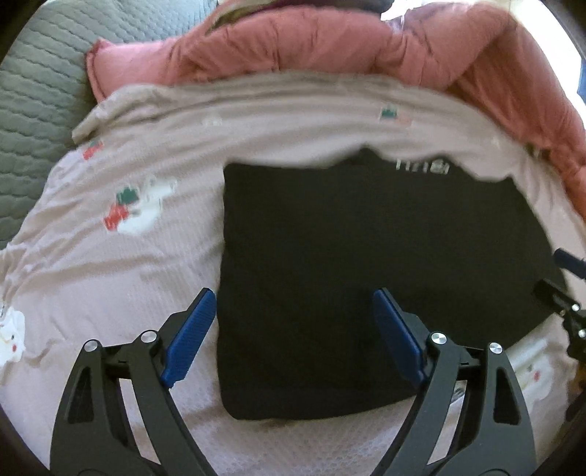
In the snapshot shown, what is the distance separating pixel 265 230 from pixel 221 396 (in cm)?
12.7

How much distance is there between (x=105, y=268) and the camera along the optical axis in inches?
6.69

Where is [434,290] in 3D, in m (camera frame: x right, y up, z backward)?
(0.111, -0.045, -0.147)

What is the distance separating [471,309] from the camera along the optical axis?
0.454 ft

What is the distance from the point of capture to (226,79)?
36.1cm

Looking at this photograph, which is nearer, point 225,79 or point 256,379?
point 256,379

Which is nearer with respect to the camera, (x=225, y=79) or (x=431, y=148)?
(x=431, y=148)

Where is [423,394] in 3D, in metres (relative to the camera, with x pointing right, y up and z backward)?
(0.038, -0.048, -0.045)

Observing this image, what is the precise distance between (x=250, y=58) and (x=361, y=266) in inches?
16.63

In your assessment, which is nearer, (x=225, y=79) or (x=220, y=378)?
(x=220, y=378)

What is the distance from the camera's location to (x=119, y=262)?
6.91 inches

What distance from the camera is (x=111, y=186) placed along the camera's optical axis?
23.0 centimetres

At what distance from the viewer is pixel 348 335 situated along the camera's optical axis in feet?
0.428

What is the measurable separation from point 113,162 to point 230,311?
315mm

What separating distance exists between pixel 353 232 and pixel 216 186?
0.154 metres

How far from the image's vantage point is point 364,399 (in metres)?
0.107

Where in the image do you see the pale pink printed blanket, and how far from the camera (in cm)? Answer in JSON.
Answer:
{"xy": [110, 275], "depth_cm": 16.7}

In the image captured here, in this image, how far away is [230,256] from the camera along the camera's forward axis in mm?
169
